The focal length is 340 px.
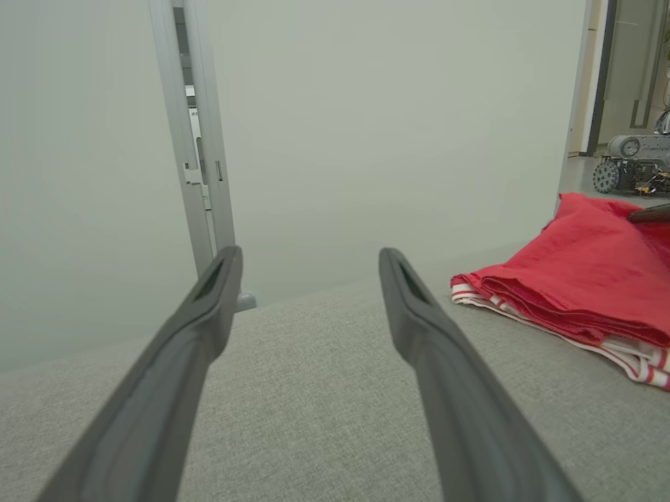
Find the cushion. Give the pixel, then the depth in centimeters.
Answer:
(303, 390), 24.5 centimeters

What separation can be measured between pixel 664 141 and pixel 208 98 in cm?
276.3

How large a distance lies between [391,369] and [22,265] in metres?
0.578

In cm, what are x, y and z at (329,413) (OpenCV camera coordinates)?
(-0.4, 10.7, 22.6)

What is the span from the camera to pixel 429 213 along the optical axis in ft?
2.751

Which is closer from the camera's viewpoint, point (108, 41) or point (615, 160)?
point (108, 41)

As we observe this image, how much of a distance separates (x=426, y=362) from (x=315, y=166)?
612mm

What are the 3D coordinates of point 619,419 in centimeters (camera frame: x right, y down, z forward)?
(17.7, 10.5, 22.6)

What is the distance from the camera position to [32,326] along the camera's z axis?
50.8 cm

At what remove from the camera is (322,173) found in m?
0.671

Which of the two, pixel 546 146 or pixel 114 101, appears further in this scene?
pixel 546 146

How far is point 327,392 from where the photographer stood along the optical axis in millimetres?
244

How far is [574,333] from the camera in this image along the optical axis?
29.7 cm

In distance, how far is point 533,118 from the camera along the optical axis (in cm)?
90.0

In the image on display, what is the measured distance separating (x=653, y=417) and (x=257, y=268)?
57.3 centimetres

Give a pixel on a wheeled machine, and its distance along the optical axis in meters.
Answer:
(652, 164), 2.218 meters

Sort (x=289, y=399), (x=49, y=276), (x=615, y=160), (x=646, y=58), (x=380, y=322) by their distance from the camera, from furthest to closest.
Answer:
1. (x=646, y=58)
2. (x=615, y=160)
3. (x=49, y=276)
4. (x=380, y=322)
5. (x=289, y=399)

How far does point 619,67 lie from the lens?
11.905 feet

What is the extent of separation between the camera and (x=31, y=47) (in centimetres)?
40.1
